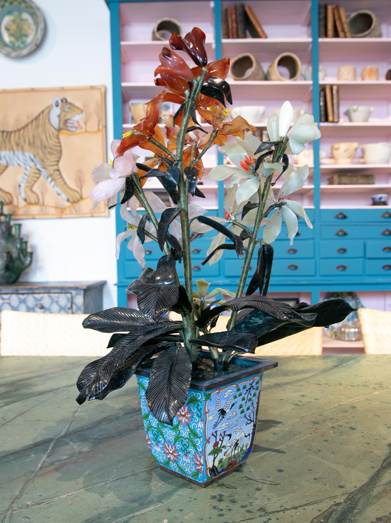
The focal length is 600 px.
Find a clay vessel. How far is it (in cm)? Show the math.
Location: (286, 63)
Edge pixels: (267, 74), (300, 61)
Apparent span = sqrt((300 - 267)**2 + (74 - 61)**2) = 35 px
True span ~ 16.1 cm
Distance from the camera = focal length * true span / apparent span = 600 * 16.1 / 35 = 276.0 cm
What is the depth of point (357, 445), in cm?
128.0
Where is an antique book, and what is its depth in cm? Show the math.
Location: (352, 179)
Edge pixels: (327, 180), (374, 179)
Apparent span = sqrt((374 - 327)**2 + (180 - 179)**2) = 47 px
True span ~ 21.3 cm
Distance from the camera = focal length * true span / apparent span = 600 * 21.3 / 47 = 271.9 cm
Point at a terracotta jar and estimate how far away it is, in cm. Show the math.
Location: (344, 152)
Edge pixels: (333, 157), (359, 144)
Apparent span = sqrt((359 - 333)**2 + (157 - 144)**2) = 29 px
True span ~ 13.4 cm
Distance from the camera = focal length * true span / apparent span = 600 * 13.4 / 29 = 277.2 cm
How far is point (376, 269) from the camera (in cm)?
275.0
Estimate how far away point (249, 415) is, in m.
1.233
